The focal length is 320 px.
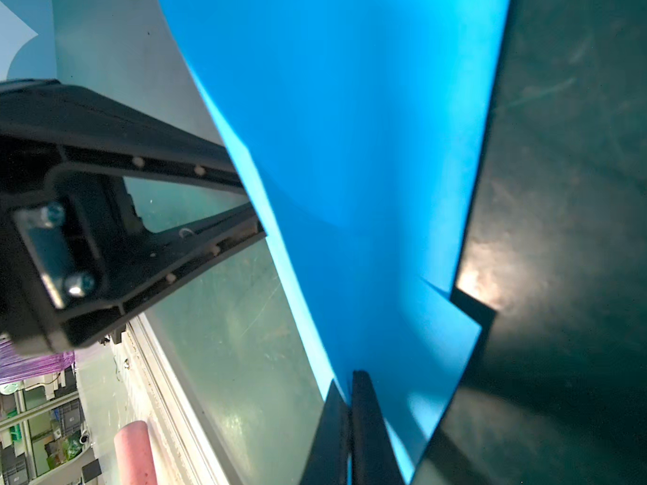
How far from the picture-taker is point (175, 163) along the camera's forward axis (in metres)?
0.094

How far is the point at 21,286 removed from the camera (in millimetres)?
86

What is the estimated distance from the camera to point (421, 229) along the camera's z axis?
0.081 m

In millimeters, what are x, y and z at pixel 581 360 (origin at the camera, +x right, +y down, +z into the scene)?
(51, 22, 62)

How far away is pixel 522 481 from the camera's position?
0.247 feet

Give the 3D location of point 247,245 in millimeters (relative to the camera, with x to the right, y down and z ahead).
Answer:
(-25, 0, 109)

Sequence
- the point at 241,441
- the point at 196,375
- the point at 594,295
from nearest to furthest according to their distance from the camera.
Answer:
the point at 594,295
the point at 241,441
the point at 196,375

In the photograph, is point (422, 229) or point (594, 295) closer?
point (594, 295)

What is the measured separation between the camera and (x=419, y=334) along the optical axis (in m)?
0.087

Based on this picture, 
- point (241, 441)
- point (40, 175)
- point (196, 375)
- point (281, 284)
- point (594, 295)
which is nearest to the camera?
point (594, 295)

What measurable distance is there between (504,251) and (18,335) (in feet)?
0.420

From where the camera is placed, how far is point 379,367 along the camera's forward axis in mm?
98

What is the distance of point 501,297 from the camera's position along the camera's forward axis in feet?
0.233

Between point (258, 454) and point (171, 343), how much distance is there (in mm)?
122

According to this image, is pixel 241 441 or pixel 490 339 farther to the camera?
pixel 241 441

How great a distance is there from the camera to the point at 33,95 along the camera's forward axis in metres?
0.082

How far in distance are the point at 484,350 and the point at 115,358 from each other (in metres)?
0.458

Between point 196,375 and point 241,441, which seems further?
point 196,375

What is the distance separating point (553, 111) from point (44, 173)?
115 mm

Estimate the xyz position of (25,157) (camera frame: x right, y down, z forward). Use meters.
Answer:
(-0.071, -0.019, 0.079)

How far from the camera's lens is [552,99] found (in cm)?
5.6

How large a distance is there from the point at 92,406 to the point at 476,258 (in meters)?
0.774
